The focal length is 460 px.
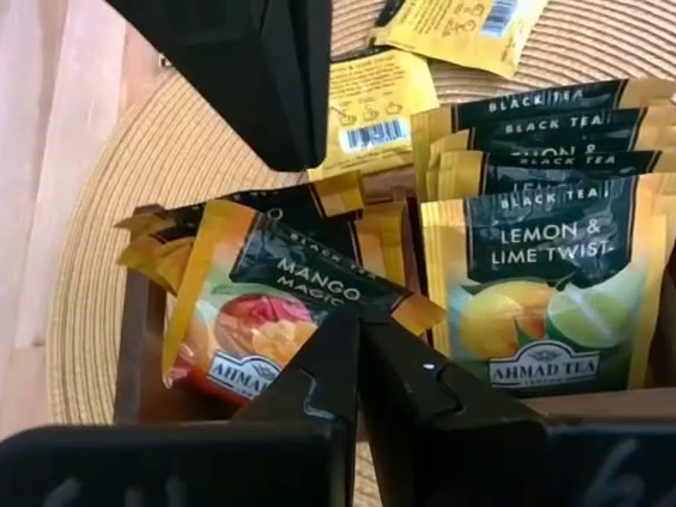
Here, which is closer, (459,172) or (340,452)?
(340,452)

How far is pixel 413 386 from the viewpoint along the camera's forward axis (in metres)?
0.068

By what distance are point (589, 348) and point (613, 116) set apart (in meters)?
0.068

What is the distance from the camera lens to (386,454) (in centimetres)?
7.9

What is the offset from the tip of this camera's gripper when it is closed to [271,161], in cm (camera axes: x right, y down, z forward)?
(-2.3, -4.0, 0.2)

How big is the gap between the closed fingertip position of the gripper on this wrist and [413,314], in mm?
19

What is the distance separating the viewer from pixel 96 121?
0.817 feet

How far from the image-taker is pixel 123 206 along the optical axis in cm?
22.4

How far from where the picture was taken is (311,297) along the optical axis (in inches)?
5.05

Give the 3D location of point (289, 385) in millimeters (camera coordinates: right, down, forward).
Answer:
(-7, 19, 67)

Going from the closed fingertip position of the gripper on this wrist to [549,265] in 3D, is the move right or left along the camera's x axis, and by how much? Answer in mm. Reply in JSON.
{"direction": "right", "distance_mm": 53}

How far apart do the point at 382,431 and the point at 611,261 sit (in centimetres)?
8.8

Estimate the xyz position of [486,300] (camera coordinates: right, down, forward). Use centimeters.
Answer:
(4.4, 1.4, 13.9)

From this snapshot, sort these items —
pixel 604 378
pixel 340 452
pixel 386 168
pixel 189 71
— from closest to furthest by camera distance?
pixel 340 452
pixel 189 71
pixel 604 378
pixel 386 168

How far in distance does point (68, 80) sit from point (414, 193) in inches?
9.25

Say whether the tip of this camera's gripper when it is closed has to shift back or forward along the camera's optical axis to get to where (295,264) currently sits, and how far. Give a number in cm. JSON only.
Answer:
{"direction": "forward", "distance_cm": 1.9}

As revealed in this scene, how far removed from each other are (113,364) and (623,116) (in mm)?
203

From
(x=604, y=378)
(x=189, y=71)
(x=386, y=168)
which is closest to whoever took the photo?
(x=189, y=71)

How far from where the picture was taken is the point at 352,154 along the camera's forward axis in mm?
208

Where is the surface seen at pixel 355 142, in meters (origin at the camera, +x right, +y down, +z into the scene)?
(0.008, -0.050, 0.210)

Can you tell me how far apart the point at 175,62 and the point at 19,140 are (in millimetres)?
216

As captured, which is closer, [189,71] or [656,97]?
[189,71]

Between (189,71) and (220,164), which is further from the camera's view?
(220,164)

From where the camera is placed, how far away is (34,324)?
20.8cm

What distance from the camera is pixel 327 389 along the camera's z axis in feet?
0.216

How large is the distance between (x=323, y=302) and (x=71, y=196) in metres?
0.176

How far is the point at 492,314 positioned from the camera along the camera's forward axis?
0.141 metres
